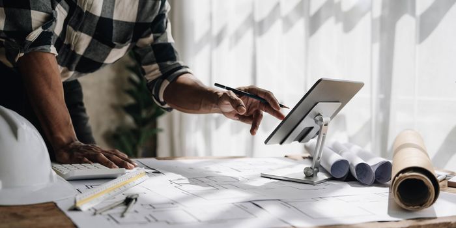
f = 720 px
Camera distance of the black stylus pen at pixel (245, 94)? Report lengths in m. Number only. 1.59
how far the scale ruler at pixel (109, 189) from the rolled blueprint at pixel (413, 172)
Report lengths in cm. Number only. 55
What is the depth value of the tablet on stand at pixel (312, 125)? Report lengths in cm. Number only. 158
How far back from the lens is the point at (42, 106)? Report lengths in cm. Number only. 161
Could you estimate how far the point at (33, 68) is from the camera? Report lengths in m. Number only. 1.60
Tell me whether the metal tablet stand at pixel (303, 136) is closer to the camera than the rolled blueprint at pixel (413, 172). No.
